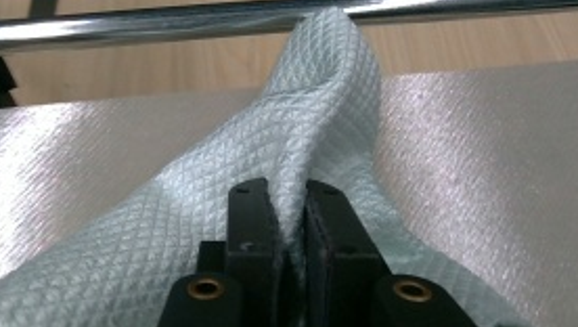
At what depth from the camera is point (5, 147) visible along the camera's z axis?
0.525 feet

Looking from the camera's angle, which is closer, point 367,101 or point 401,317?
point 401,317

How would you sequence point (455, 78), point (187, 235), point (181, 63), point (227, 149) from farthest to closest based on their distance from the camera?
point (181, 63), point (455, 78), point (227, 149), point (187, 235)

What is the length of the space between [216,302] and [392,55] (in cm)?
34.4

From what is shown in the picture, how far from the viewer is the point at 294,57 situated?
0.17 m

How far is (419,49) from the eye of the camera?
1.265ft

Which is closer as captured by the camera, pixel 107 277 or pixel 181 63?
pixel 107 277

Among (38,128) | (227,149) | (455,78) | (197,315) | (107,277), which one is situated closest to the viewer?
(197,315)

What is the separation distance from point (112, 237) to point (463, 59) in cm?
35.3

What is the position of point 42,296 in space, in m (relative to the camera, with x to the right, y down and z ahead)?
(-0.048, 0.026, 0.083)

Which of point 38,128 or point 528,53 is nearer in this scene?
point 38,128

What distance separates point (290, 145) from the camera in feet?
0.42

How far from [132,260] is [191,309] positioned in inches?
1.43

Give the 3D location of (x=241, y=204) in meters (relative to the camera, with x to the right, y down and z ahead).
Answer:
(-0.010, 0.009, 0.098)

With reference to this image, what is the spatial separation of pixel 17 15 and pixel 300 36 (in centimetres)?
30.0

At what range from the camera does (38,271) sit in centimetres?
8.6

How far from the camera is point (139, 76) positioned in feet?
1.13

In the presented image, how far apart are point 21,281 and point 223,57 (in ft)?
0.97

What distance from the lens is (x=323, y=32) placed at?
0.536 feet

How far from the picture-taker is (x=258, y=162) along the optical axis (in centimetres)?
13.0

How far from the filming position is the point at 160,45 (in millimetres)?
357

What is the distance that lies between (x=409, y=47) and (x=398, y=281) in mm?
340

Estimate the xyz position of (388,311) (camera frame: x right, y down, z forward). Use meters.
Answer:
(0.014, 0.021, 0.067)
